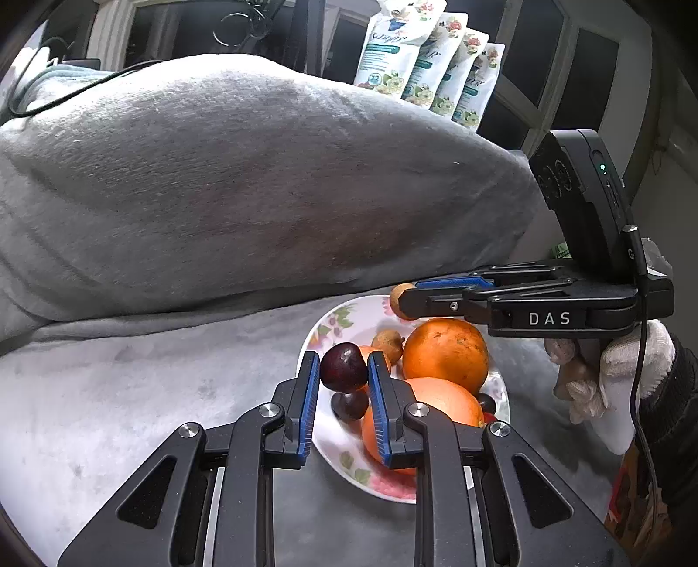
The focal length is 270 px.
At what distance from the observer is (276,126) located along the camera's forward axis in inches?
5.21

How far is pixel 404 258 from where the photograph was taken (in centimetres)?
29.7

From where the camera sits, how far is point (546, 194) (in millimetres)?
142

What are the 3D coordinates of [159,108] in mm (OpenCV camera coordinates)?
(-99, -97, 93)

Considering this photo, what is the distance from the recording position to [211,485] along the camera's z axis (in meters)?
0.060

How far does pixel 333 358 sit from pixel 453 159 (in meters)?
0.217

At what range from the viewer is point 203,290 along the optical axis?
19.0cm

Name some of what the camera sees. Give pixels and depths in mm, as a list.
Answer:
- dark plum (343, 367): 116 mm
- flowered plate (319, 323): 202 mm

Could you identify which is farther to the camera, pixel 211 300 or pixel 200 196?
pixel 211 300

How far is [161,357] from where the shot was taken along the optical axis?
173 millimetres

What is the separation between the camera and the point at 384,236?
24.5 cm

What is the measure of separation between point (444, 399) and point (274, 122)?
184 mm

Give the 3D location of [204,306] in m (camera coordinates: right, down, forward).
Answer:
(-0.122, 0.014, 0.213)

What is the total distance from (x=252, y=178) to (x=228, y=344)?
0.131 metres

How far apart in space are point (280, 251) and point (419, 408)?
153 mm

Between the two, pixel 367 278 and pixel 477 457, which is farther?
pixel 367 278

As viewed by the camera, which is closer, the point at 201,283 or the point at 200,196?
the point at 200,196

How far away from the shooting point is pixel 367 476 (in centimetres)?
13.1
